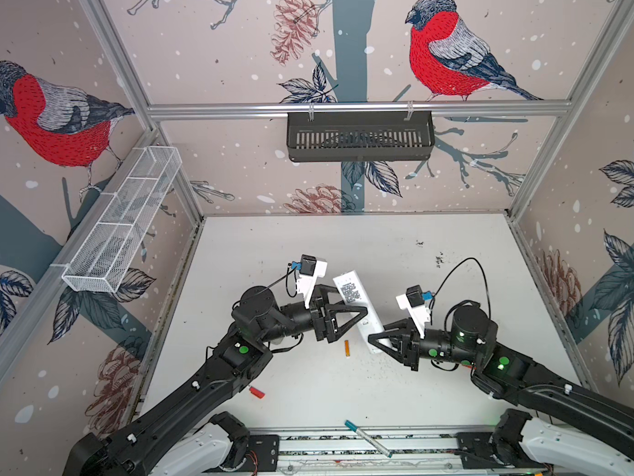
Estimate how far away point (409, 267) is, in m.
1.099
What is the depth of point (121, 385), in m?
0.861
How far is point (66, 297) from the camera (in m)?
0.703
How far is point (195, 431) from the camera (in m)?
0.607
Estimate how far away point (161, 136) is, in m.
1.026
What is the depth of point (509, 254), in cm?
113.1
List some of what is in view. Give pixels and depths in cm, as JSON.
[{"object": "teal capped pen", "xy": [346, 423], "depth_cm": 78.7}]
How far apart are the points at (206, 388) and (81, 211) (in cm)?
53.9
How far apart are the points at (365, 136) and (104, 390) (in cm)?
100.4
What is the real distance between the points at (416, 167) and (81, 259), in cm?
98.0
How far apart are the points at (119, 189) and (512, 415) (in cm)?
102.0
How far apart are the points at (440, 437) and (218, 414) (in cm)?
50.5
